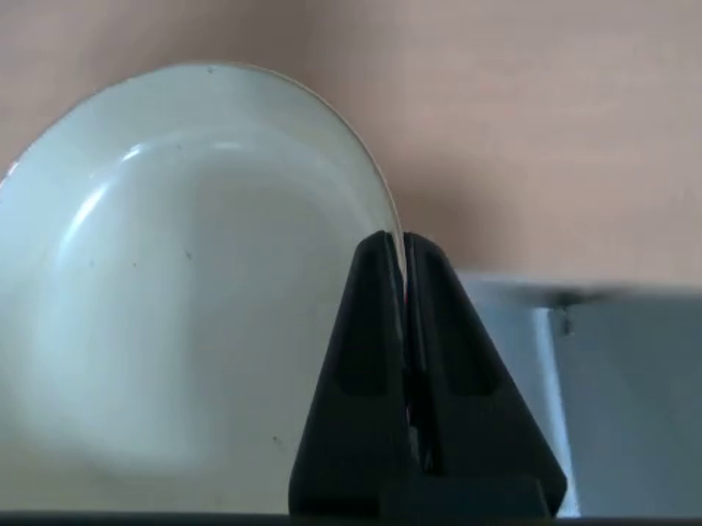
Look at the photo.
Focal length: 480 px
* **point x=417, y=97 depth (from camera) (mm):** 190
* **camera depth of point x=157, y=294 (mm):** 178
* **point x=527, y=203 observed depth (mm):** 175
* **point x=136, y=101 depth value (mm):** 171
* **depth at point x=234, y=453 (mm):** 160
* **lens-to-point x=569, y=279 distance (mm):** 167
